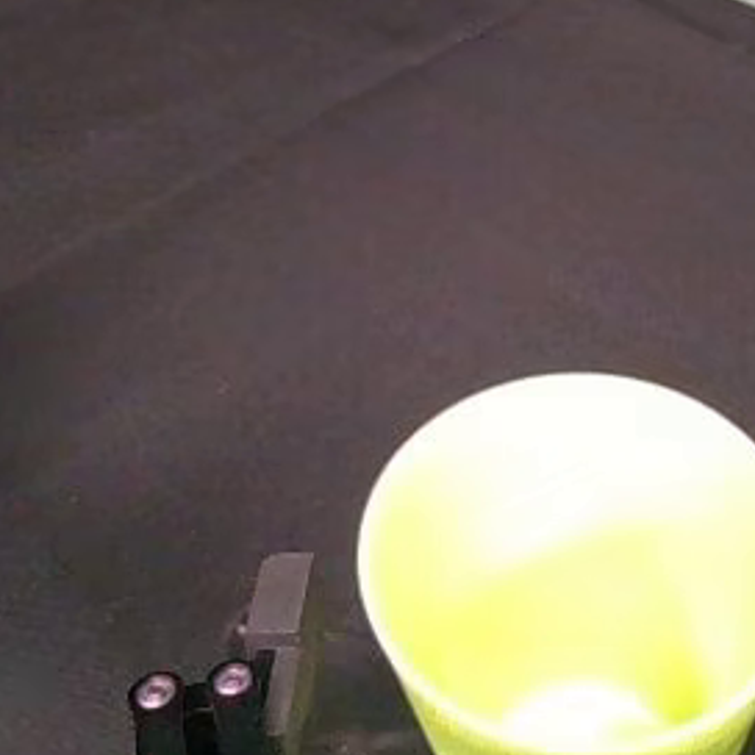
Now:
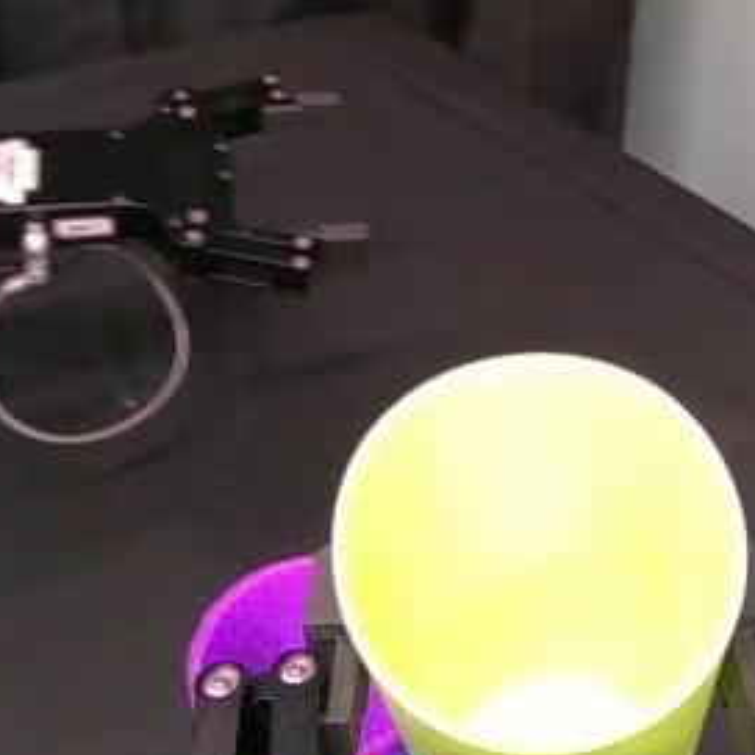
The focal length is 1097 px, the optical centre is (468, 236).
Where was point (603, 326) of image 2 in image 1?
out of view
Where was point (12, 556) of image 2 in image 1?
out of view
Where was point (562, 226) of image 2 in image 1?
out of view
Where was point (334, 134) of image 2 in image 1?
out of view
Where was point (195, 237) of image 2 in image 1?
out of view
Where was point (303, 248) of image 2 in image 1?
out of view
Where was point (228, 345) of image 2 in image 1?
out of view
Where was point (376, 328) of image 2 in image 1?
out of view
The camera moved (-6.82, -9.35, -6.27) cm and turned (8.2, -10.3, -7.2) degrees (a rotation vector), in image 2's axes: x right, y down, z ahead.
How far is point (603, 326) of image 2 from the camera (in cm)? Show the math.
Match in image 1: out of view, so can't triangulate
Depth ≈ 55.7 cm
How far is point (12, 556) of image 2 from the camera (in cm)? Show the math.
Match in image 1: out of view, so can't triangulate
Depth ≈ 42.5 cm
